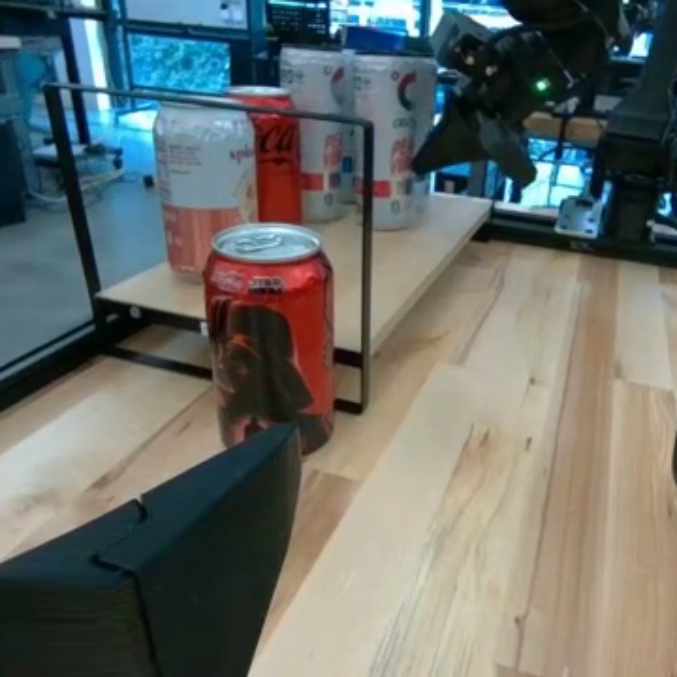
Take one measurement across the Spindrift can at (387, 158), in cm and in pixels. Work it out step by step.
True size ~ 15.4 cm
Endpoints: (387, 55), (387, 228)
Size in the image = 228 - 55 = 173 px
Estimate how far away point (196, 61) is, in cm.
350.5
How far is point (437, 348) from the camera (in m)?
0.472
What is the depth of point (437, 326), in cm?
51.1
